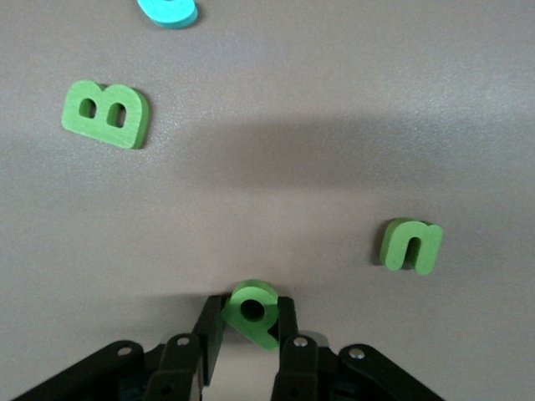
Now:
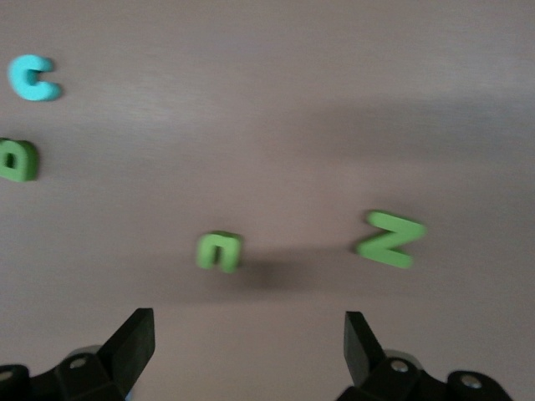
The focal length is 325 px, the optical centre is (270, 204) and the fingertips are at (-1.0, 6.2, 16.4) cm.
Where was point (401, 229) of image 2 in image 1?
out of view
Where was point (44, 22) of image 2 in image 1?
out of view
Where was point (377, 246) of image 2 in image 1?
out of view
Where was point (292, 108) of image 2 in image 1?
out of view
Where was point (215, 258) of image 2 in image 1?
[405, 257]
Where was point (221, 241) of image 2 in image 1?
[421, 231]
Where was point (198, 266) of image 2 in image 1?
[387, 267]
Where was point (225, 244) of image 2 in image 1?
[427, 234]
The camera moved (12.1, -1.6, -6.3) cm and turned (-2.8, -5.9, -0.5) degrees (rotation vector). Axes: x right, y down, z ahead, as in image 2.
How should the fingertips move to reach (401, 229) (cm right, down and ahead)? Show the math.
In image 1: out of view, so can't triangulate
Estimated depth ≈ 18.9 cm
Right of the camera = (x − centre x) × depth ÷ focal length = (401 − 270) × 18.9 ÷ 325 = 7.6 cm
Down from the camera = (y − centre y) × depth ÷ focal length = (229 − 204) × 18.9 ÷ 325 = 1.5 cm
From the fingertips = (right, down, depth) − fingertips = (7.6, 1.5, 18.9) − (-1.0, 6.2, 16.4) = (8.6, -4.7, 2.5) cm
Between the fingers? no
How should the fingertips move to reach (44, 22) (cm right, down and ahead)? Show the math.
In image 1: out of view, so can't triangulate
Estimated depth ≈ 18.3 cm
Right of the camera ≈ -12.8 cm
Down from the camera ≈ -10.4 cm
From the fingertips = (right, down, depth) − fingertips = (-12.8, -10.4, 18.3) − (-1.0, 6.2, 16.4) = (-11.8, -16.6, 1.9) cm
Between the fingers? no
